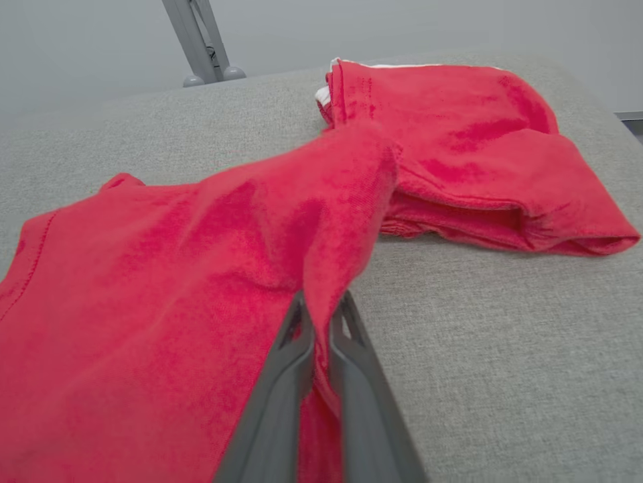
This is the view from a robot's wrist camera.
distant one of the spot at (x=44, y=414), the spot at (x=627, y=278) - the spot at (x=627, y=278)
less depth (the red fabric at (x=123, y=302) vs the spot at (x=27, y=123)) - the red fabric at (x=123, y=302)
the spot at (x=627, y=278) / the red fabric at (x=123, y=302) distance - 26.4 centimeters
